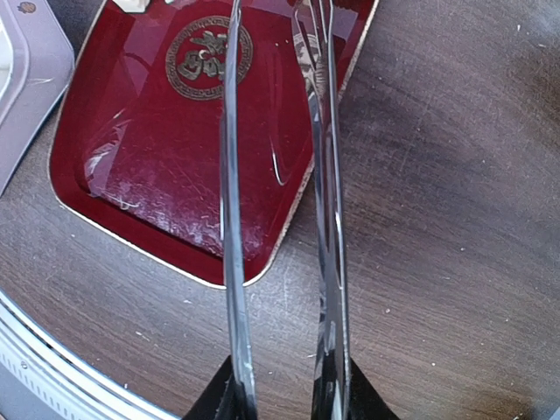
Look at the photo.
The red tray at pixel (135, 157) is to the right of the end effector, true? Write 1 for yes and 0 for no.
0

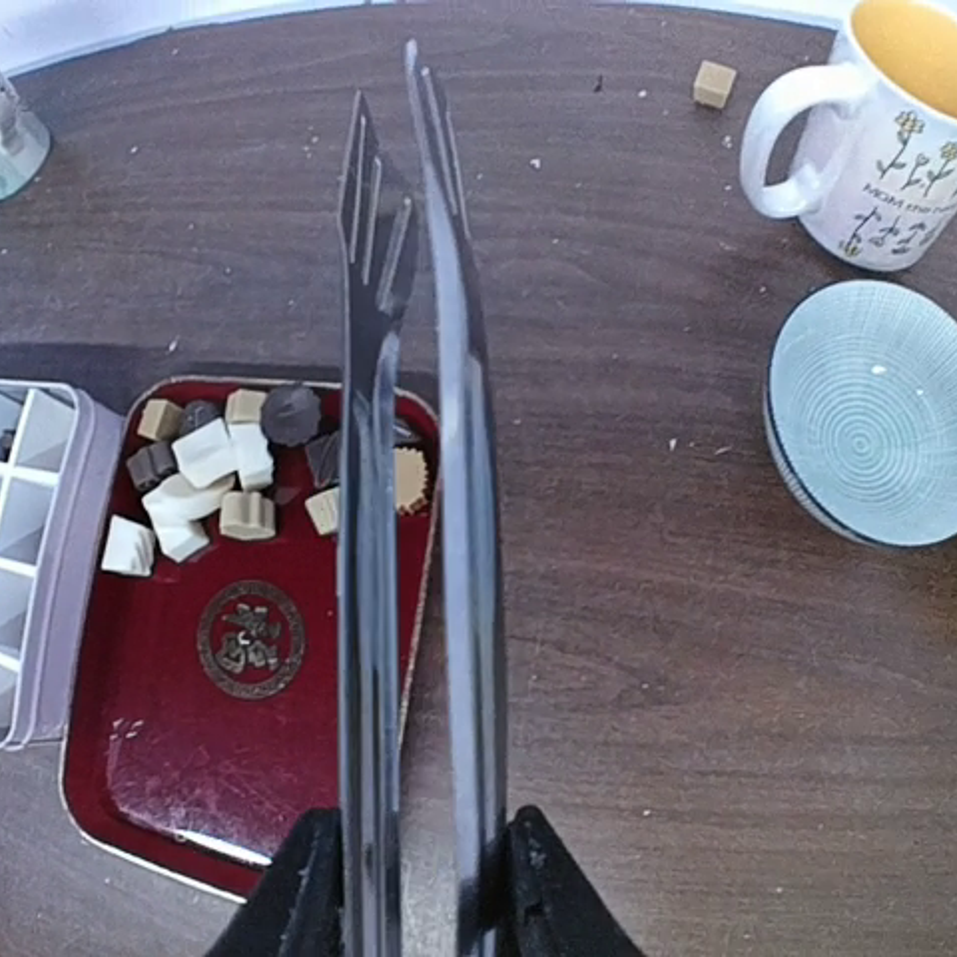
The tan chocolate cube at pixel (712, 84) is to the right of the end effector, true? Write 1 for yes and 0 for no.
1

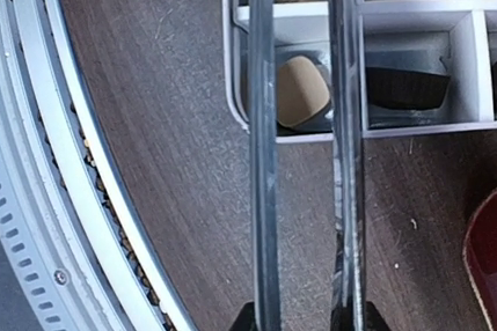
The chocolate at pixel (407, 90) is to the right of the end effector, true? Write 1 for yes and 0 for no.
1

